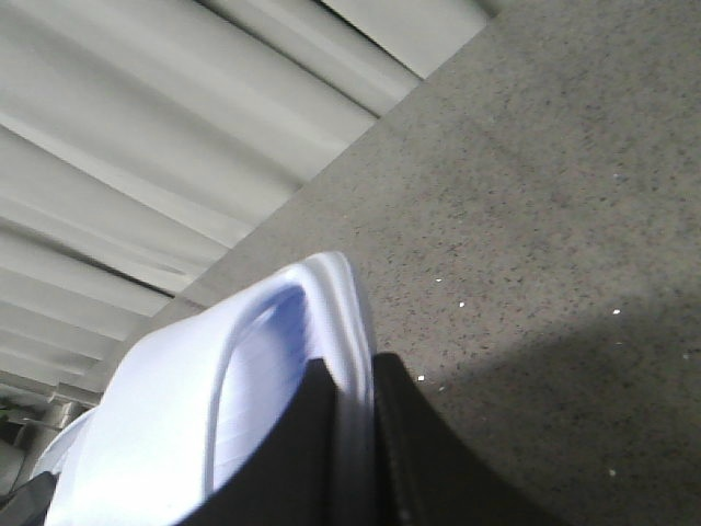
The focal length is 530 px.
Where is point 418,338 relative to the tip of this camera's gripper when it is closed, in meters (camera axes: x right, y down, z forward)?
(0.050, 0.036, 0.303)

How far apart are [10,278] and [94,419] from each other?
1.008 meters

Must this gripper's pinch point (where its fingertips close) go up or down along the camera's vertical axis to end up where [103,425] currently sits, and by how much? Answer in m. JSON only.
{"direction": "down", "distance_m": 0.021}

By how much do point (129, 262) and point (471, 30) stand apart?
70.1 cm

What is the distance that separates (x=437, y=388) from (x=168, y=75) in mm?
501

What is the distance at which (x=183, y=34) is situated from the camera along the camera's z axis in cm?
58.0

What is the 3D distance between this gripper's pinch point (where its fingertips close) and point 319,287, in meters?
0.027

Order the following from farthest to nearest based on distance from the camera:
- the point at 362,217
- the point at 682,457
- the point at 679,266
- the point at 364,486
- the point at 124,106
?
the point at 124,106
the point at 362,217
the point at 679,266
the point at 682,457
the point at 364,486

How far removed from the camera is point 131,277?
1020mm

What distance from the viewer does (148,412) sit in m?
0.153

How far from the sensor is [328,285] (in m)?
0.129

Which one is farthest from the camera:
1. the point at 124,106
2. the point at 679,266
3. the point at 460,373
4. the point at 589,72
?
the point at 124,106

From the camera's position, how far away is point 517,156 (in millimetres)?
421

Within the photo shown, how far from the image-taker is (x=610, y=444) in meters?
0.271

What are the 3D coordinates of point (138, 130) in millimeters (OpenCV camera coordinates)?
(-278, -155, 694)

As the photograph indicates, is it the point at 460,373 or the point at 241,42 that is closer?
the point at 460,373

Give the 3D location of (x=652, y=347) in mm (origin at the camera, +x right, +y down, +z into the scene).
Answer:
(151, 49, 275)

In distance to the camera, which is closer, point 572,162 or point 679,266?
point 679,266

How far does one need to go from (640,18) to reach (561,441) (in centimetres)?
29.6

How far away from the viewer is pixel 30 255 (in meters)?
0.949

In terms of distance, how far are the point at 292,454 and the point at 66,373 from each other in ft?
4.727

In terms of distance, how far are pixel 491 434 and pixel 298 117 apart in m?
0.455

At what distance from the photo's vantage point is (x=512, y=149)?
430mm

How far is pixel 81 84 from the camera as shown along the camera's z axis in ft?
2.148

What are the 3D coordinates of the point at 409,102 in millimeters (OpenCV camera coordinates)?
(61, -168, 604)

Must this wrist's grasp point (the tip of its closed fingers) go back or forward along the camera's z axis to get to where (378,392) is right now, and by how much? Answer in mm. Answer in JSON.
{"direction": "back", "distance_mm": 22}
